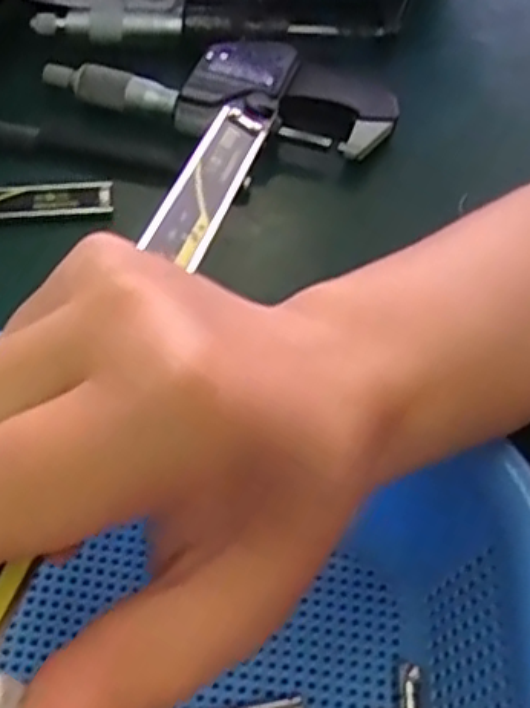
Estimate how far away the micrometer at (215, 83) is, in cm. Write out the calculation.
Edges: (46, 65), (399, 115)
True span ≈ 16.5 cm
Span in pixels = √((399 - 46)² + (115 - 65)²) = 357 px
Focal length ≈ 880 px
Distance from the camera = focal length · true span / span in pixels = 880 · 16.5 / 357 = 40.7 cm
